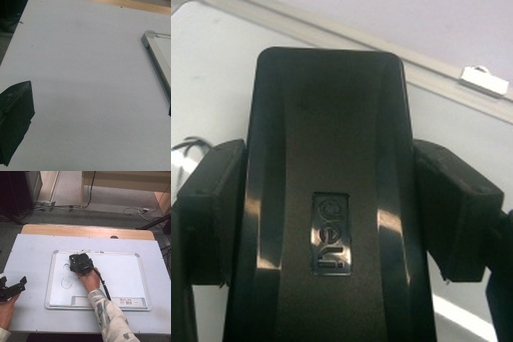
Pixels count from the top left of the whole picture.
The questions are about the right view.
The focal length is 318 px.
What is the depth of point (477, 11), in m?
0.17
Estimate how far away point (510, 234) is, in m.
0.06
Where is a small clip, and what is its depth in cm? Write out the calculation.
Location: (484, 79)
Opposite edges: (462, 71), (506, 89)
Size in the image = √((506 − 462)² + (89 − 71)²) = 48 px
Real size ≈ 2.1 cm
Depth = focal length × real size ÷ size in the image = 318 × 2.1 ÷ 48 = 13.9 cm
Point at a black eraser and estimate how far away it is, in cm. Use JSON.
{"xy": [325, 189], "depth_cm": 7.9}
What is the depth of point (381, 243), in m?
0.07
